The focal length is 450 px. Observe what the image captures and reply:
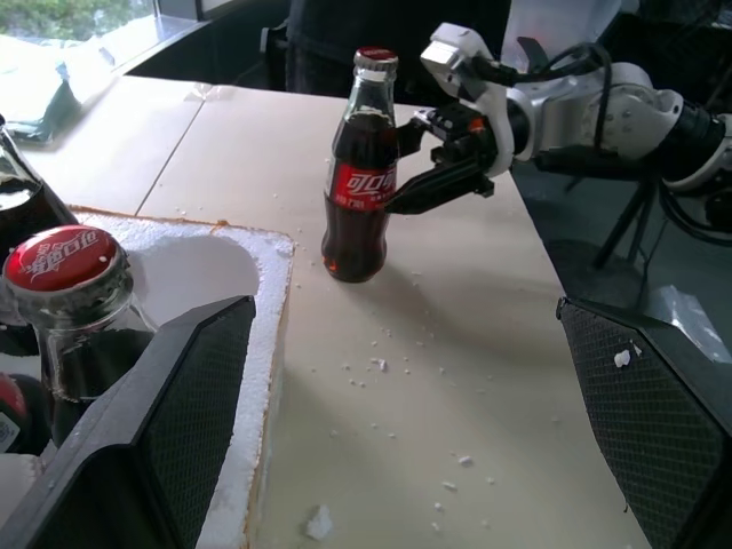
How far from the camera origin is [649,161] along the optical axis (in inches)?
14.11

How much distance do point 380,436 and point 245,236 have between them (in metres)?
0.147

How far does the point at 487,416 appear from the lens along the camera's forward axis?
0.301 meters

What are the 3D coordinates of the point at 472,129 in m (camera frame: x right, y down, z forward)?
(0.076, -0.104, 0.321)

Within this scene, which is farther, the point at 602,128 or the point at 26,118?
the point at 26,118

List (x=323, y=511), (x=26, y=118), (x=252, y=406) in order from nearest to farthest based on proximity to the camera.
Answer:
(x=252, y=406) < (x=323, y=511) < (x=26, y=118)

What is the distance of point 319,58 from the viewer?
82.9cm

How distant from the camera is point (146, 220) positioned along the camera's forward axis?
0.811 ft

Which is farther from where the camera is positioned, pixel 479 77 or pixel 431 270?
pixel 431 270

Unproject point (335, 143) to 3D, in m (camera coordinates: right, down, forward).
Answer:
(-0.022, -0.094, 0.322)

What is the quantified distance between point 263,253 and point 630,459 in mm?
196

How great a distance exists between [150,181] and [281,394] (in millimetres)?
283

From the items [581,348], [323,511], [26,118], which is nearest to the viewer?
[581,348]

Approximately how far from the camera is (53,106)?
0.505m

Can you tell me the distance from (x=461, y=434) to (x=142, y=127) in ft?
1.601

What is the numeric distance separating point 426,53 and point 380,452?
0.863ft

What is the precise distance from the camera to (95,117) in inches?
20.68

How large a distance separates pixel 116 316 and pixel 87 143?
0.457 metres

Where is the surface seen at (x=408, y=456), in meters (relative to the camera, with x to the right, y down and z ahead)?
(0.026, 0.110, 0.273)

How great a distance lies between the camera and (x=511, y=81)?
29.8 cm

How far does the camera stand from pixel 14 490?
14.8cm

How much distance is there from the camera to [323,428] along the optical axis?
27.8 cm
